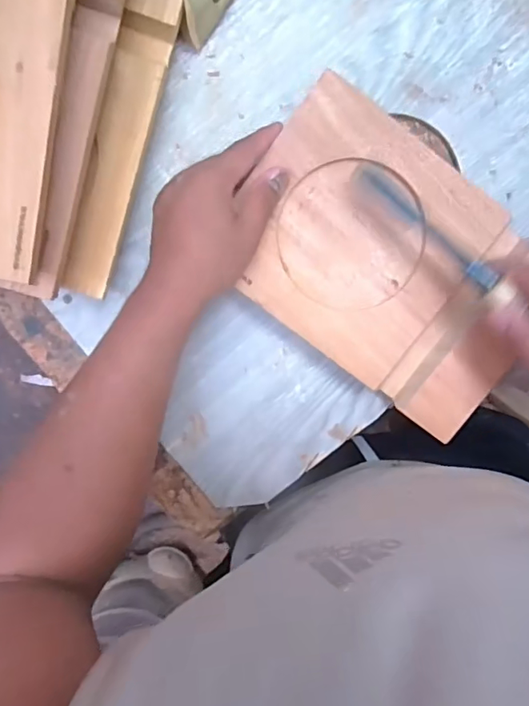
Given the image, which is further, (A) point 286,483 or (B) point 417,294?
(A) point 286,483

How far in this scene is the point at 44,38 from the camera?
0.315 metres

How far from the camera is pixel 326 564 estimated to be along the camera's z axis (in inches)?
9.00

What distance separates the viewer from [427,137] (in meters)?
0.423

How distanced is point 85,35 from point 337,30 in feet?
0.632

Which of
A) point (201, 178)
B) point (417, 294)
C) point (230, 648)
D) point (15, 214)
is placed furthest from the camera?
point (417, 294)

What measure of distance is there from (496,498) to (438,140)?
28.6 cm

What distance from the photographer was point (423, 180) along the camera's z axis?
0.391 meters

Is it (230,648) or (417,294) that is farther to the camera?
(417,294)

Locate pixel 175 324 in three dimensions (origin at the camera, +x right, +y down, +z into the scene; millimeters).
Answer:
(-62, -20, 360)

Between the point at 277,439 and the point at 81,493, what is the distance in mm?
183

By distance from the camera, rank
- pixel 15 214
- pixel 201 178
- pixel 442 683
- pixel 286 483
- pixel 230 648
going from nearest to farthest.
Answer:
1. pixel 442 683
2. pixel 230 648
3. pixel 15 214
4. pixel 201 178
5. pixel 286 483

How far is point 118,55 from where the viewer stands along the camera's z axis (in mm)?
385

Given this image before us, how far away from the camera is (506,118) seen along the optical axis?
417mm

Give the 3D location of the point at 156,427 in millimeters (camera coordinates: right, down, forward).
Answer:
(-77, 53, 369)

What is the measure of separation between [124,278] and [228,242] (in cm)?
12.3

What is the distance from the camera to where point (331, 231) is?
1.325ft

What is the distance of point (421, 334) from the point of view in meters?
0.408

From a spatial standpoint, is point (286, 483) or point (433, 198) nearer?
point (433, 198)

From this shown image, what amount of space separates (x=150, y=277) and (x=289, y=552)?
0.218 meters

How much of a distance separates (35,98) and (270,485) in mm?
342

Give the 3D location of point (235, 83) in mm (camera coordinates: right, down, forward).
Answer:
(-23, -215, 417)

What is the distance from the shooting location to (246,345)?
1.460 ft
